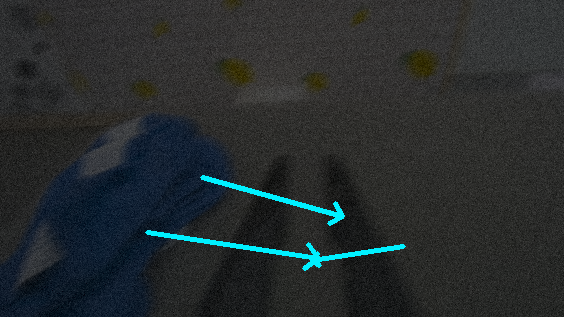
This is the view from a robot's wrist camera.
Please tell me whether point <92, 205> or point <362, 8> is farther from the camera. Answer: point <362, 8>
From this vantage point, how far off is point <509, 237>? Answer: ~8.5 inches
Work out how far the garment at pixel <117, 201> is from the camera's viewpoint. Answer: ~8.1 inches
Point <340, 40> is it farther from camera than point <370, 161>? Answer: yes
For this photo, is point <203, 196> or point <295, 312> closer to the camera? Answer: point <295, 312>
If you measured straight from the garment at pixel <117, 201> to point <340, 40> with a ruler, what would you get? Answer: ~30.8 inches
